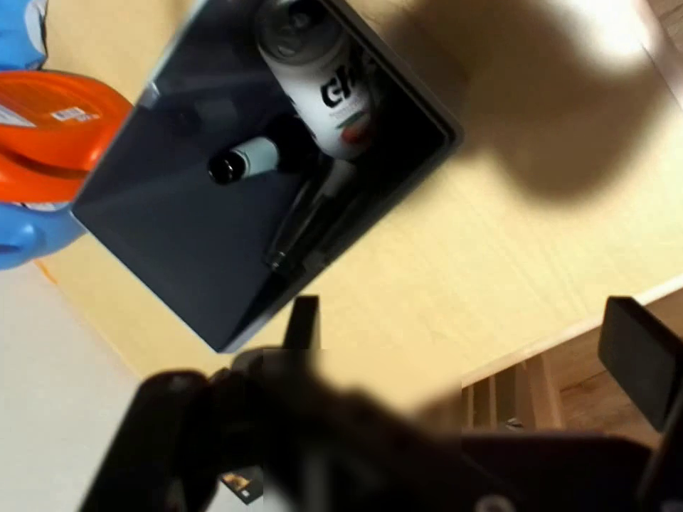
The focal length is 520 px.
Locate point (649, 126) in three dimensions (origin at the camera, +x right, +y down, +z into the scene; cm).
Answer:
(32.6, -13.7, 54.0)

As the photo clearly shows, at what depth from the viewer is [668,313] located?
4.734 ft

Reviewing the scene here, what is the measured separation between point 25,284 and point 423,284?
626 mm

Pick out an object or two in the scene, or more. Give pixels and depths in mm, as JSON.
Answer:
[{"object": "white can", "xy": [329, 99], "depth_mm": 339}, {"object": "bin", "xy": [166, 242], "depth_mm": 391}, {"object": "pale neck label", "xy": [258, 157], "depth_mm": 470}]

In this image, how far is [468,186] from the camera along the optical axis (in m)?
0.620

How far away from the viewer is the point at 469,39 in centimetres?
56.3

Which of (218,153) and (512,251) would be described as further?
(512,251)

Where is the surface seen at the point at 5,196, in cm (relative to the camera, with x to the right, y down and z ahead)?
(-36.0, -6.4, 57.5)

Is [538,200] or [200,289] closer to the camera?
[200,289]

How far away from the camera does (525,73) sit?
557 millimetres

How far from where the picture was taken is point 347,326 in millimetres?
742

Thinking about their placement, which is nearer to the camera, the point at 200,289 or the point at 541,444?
the point at 541,444

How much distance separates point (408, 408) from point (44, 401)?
0.530 meters

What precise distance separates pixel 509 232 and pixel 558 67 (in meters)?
0.190

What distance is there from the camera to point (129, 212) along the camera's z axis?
1.259 feet

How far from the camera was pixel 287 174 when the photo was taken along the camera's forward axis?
1.671ft

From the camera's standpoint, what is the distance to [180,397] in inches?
4.07

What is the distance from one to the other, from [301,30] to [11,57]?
1.856 ft
